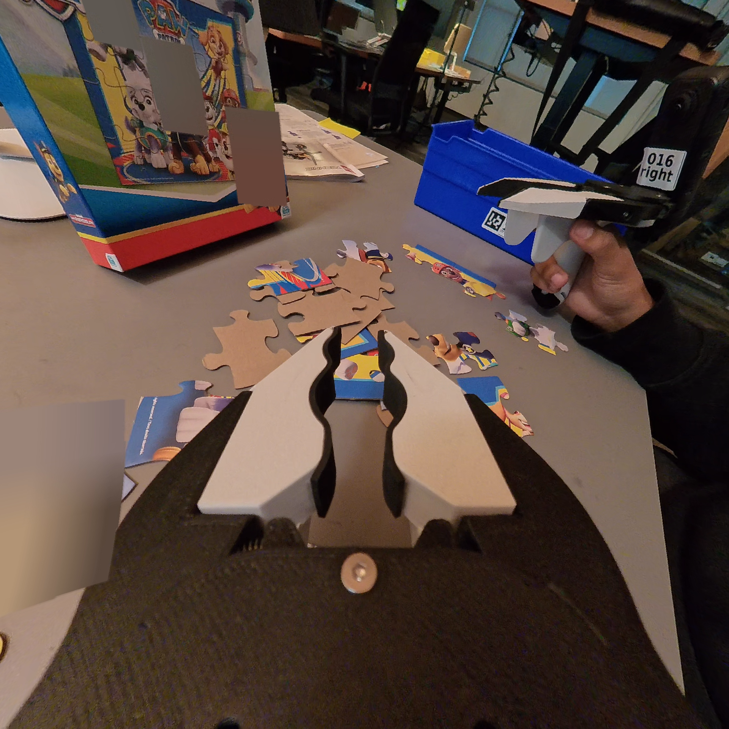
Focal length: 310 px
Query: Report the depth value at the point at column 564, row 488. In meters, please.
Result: 0.068 meters
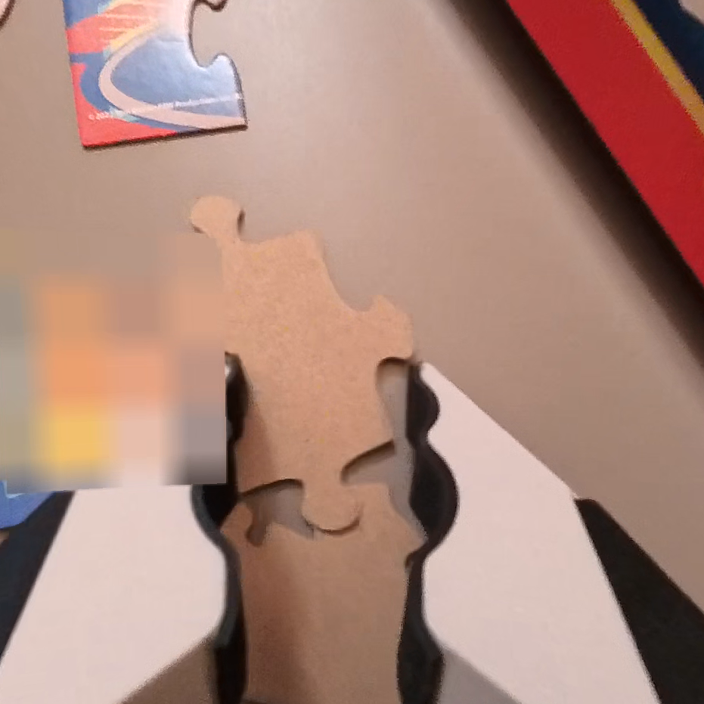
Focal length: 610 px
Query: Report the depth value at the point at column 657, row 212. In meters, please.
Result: 0.149 meters
